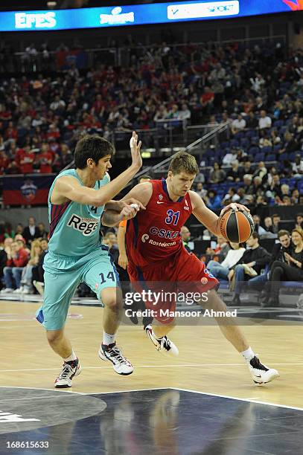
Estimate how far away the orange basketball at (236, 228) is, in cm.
617.2
